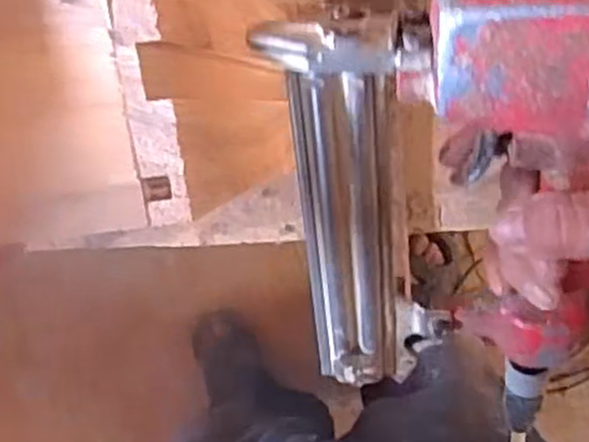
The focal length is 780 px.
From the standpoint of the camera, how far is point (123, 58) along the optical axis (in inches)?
11.24

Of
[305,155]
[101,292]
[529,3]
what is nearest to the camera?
[529,3]

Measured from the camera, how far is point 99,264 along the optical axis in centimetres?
141.2

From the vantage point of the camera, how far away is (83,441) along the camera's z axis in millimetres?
1470

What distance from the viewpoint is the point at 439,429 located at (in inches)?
24.59

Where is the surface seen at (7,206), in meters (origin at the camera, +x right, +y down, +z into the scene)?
(-0.101, -0.005, 0.301)

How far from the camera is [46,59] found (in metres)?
0.290

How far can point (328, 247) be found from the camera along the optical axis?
0.361m

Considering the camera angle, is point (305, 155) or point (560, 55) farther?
point (305, 155)

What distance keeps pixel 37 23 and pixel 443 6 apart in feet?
0.458

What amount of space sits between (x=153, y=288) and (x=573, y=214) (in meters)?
1.165

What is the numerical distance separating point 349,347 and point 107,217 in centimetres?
15.8

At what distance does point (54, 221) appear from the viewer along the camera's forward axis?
0.985ft

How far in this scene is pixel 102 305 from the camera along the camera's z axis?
142.5 cm

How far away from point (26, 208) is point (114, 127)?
0.044m

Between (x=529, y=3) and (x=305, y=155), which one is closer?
(x=529, y=3)

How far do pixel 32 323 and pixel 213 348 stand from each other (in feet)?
1.056

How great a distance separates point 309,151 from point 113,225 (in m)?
0.083

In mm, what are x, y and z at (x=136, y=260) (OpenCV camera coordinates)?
(-265, 71, 1405)

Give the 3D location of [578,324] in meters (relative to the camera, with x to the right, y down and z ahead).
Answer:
(0.135, 0.049, 0.353)

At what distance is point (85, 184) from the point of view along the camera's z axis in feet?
0.971

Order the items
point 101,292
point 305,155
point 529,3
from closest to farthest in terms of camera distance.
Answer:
1. point 529,3
2. point 305,155
3. point 101,292

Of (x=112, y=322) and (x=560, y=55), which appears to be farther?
(x=112, y=322)
